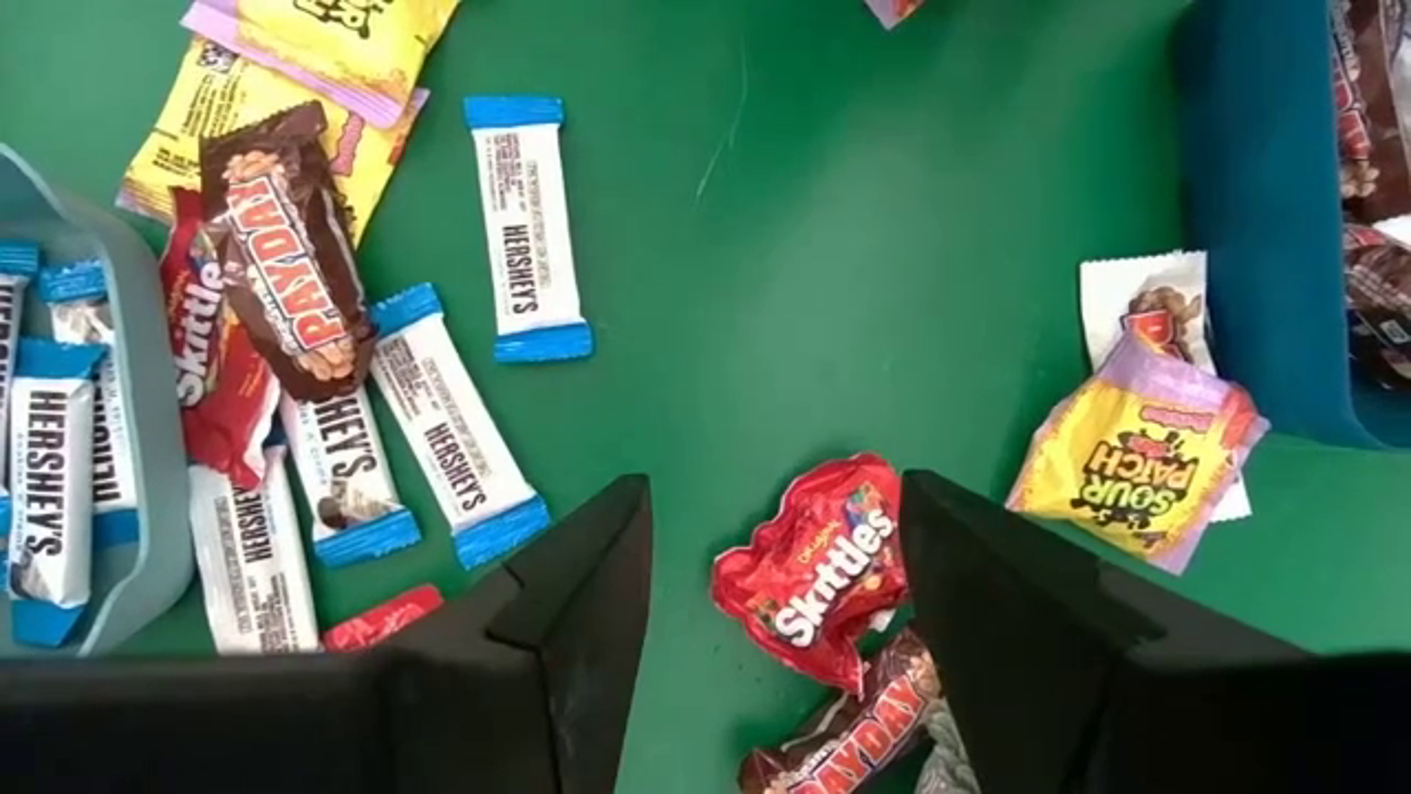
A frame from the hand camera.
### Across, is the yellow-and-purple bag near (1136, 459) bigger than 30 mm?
yes

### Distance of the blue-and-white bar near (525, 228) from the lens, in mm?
around 249 mm

